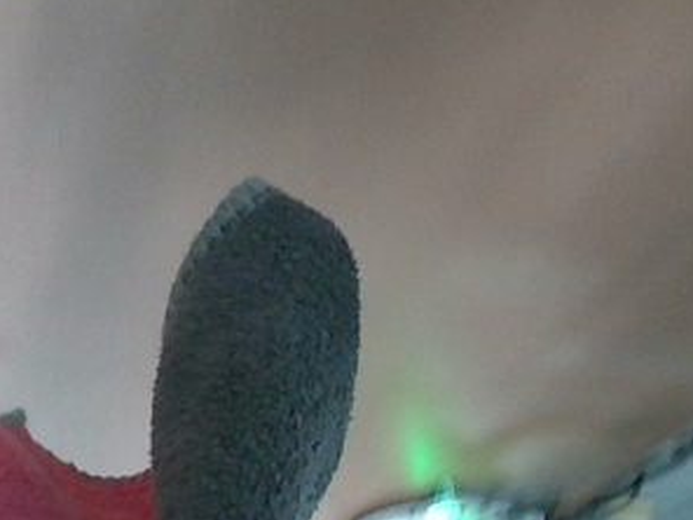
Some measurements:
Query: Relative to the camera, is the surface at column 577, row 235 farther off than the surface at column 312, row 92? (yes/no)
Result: yes
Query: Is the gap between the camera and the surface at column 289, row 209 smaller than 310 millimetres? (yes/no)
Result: yes
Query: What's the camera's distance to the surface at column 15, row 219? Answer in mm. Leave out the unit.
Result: 531
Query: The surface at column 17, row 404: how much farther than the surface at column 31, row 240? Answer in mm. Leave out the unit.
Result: 130
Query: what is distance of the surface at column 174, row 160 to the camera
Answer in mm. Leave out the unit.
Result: 518
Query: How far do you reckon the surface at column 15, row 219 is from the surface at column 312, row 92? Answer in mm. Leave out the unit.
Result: 194
